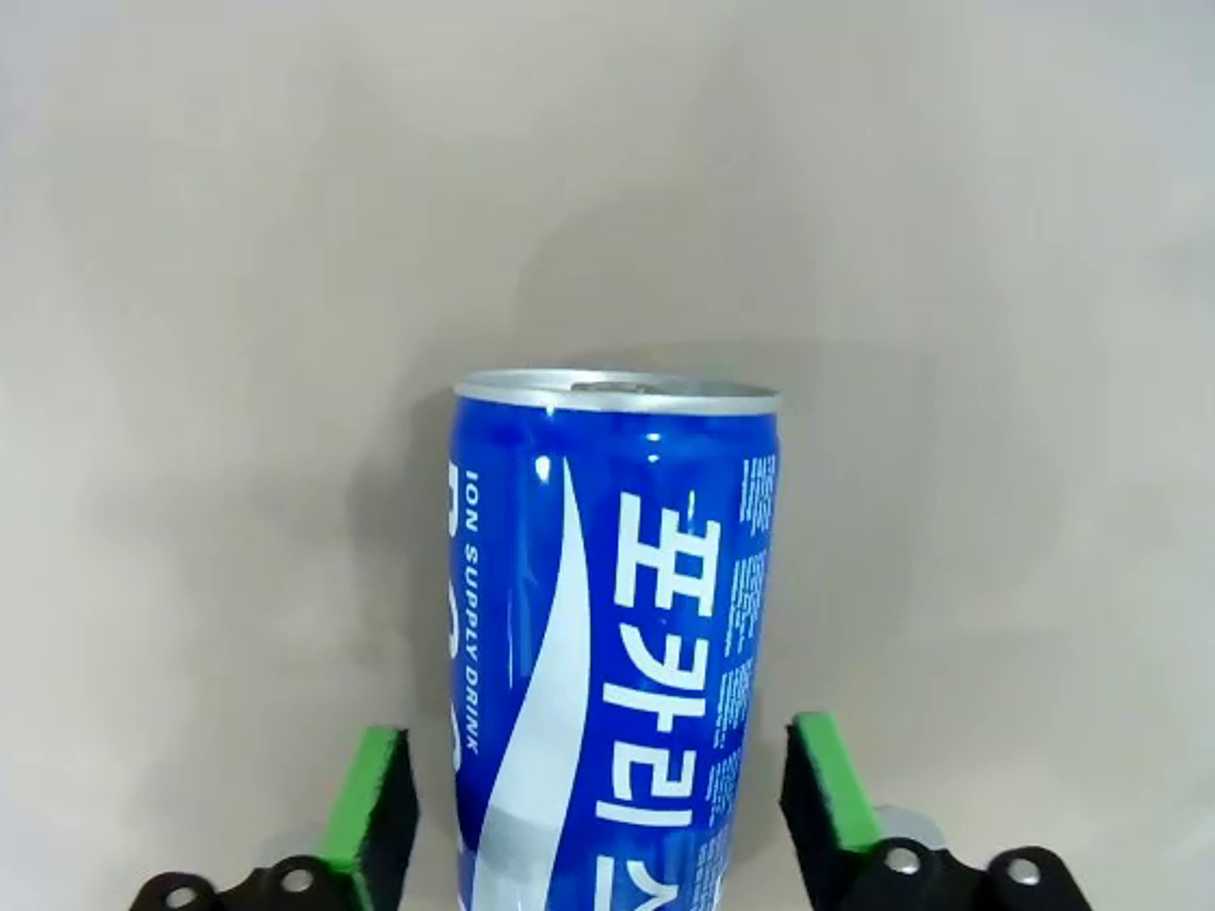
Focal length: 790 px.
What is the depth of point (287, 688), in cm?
16.1
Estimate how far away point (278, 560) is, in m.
0.154
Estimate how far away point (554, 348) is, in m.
0.144
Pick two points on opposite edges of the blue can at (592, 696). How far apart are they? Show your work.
True span ≈ 4.5 cm
Opposite edges: (454, 696), (749, 696)
Span in pixels = 749 - 454 = 295 px
